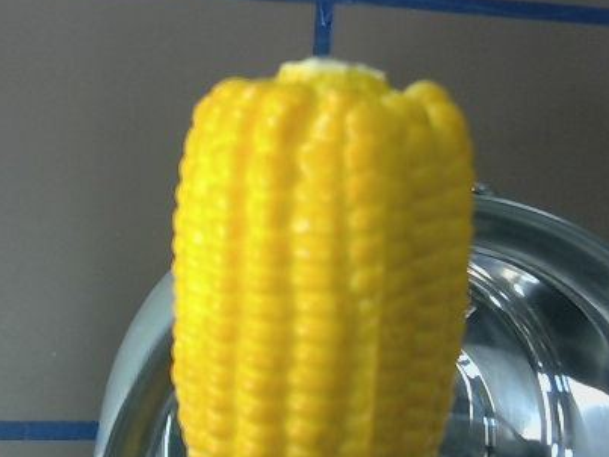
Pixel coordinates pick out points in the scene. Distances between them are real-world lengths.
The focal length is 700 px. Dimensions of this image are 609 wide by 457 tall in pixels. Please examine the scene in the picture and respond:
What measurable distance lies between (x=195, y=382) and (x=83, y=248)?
0.856 ft

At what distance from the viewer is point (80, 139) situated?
356 mm

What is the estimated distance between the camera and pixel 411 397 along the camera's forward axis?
0.111 metres

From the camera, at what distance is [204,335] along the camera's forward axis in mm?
111

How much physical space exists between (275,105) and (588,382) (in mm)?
252

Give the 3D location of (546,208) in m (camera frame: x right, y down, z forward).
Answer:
(0.134, -0.011, 0.403)

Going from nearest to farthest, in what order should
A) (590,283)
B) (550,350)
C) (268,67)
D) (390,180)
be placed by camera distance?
(390,180), (590,283), (550,350), (268,67)

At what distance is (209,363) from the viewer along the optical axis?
0.111m

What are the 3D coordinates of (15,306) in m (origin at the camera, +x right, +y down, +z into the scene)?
(-0.149, 0.040, 0.351)

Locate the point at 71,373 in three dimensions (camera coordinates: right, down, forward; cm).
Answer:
(-12.2, 7.6, 35.7)

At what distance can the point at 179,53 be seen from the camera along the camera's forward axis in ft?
1.195

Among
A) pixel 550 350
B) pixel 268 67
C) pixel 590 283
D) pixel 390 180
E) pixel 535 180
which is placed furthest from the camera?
pixel 535 180

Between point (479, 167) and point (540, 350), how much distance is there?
0.117 metres

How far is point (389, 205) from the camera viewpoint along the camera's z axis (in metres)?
0.102

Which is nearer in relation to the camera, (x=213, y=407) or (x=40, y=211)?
(x=213, y=407)

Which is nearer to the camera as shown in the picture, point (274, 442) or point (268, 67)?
point (274, 442)

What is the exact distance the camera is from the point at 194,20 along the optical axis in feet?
1.199

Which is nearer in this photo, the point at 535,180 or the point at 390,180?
the point at 390,180

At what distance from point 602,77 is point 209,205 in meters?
0.359

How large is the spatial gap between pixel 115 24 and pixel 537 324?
0.252m

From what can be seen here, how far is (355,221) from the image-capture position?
0.332ft

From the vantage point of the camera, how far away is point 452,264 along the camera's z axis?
0.112 meters

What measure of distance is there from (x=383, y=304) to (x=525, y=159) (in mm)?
319
